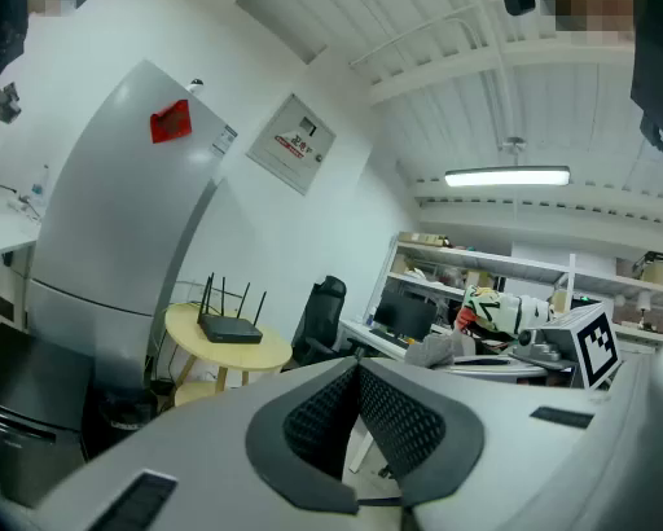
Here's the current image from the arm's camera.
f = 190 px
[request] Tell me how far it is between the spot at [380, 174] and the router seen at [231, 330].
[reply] 2.34 metres
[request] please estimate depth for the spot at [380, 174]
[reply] 2.30 metres
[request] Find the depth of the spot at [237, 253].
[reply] 1.19 metres
